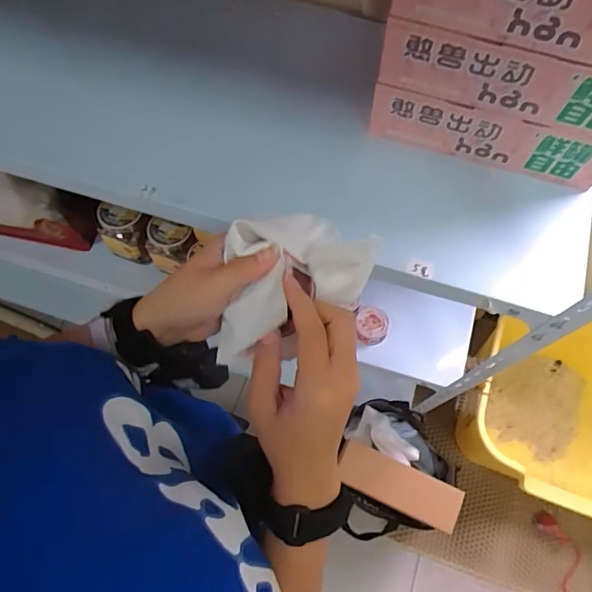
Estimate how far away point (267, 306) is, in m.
0.32
